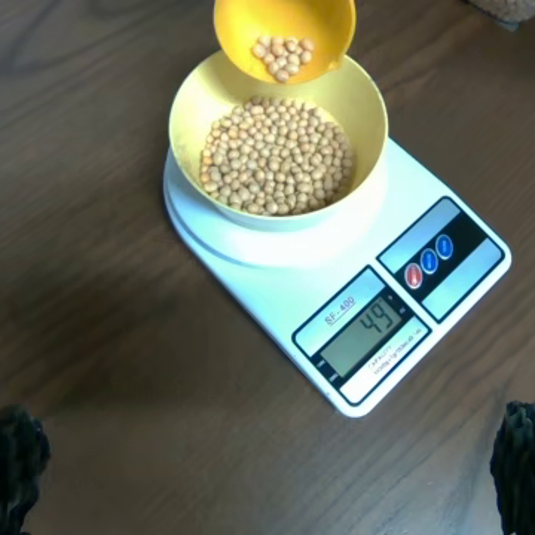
Measured only along the gripper's pointing direction, how far away from the fingertips is the white scale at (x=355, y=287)? Say it as you would aloud. Answer: One hundred eighty-seven millimetres.
Gripper-frame vertical error to the bowl at (x=217, y=88)? Say it as you would aloud. Answer: Up by forty-one millimetres.
Sideways distance, fingertips to the white scale? Say it as you would aloud. Answer: Right by fifty-one millimetres.
Horizontal alignment with the bowl at (x=217, y=88) requires moving which way, left or right? Answer: Left.
how far do the fingers have to go forward to get to the bowl at (x=217, y=88)
Say it as you would aloud. Answer: Two hundred forty millimetres.
